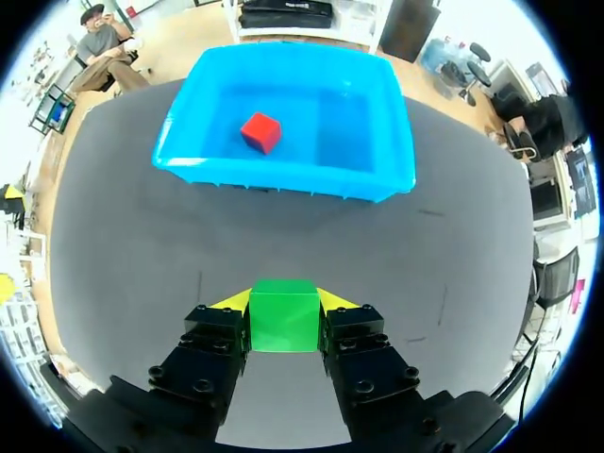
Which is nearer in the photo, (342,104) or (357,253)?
(357,253)

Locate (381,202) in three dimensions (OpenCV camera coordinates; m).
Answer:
(0.101, -0.020, 0.208)

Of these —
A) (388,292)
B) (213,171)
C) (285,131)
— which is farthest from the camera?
(285,131)

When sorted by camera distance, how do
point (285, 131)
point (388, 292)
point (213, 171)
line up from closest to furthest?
point (213, 171) < point (388, 292) < point (285, 131)

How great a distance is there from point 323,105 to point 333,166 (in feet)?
0.291

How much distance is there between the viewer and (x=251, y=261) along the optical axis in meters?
0.201

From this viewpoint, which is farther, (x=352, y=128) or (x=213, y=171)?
(x=352, y=128)

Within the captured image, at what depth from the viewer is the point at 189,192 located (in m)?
0.212

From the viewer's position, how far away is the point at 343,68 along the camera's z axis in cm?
18.2

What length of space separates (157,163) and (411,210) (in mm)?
271

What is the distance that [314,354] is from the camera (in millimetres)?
184

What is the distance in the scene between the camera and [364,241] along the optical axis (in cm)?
20.2

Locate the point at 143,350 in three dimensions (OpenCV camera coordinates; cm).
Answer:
(-21.2, 18.8, 18.0)

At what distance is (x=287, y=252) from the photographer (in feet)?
0.661

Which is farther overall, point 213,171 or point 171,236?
point 171,236

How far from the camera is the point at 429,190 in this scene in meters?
0.208

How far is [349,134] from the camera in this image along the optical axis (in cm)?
21.7

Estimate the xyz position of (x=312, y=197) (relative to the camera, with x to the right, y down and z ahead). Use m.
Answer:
(0.023, -0.023, 0.209)

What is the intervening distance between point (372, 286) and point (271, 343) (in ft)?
0.475

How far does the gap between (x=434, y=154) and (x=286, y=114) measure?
21.0 centimetres

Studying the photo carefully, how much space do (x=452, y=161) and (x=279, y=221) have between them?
0.264 metres

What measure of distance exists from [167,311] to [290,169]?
0.713ft

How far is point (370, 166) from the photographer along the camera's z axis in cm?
21.0
